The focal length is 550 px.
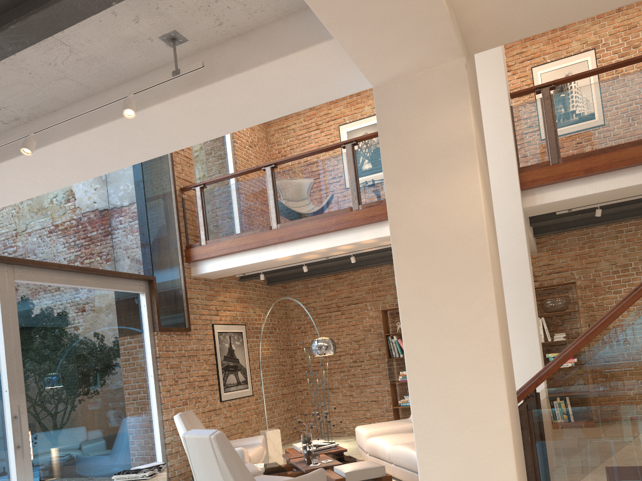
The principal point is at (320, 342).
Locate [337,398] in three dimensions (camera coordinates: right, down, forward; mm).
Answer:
(307, 1032, 10115)

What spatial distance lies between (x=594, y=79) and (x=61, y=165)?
26.4 ft

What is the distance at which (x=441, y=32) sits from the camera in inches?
89.5

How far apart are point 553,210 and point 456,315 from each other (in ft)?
14.8

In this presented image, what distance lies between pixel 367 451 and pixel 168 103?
4.99 meters

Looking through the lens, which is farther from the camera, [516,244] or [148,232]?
[148,232]

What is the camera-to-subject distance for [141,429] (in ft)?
22.2

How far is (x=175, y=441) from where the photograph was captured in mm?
7173

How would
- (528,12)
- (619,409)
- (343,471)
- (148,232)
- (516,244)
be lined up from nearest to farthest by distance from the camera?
(528,12) < (619,409) < (343,471) < (516,244) < (148,232)

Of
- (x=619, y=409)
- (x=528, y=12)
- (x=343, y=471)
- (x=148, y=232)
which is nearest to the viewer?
(x=528, y=12)

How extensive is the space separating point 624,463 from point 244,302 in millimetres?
7105

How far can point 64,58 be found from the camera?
2657 mm

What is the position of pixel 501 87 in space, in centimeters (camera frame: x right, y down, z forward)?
(197, -279, 597)

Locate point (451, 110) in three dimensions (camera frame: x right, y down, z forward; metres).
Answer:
(0.60, -1.07, 2.52)

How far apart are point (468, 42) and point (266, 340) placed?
7.38m

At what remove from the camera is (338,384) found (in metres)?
10.1

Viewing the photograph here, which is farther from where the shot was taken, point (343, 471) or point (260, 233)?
point (260, 233)

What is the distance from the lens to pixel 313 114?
10.2 meters

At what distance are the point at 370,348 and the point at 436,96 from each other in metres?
7.40

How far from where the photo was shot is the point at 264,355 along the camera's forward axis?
31.2ft

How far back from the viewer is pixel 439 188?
2550 millimetres

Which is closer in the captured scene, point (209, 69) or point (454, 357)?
point (454, 357)

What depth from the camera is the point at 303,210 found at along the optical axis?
712 cm
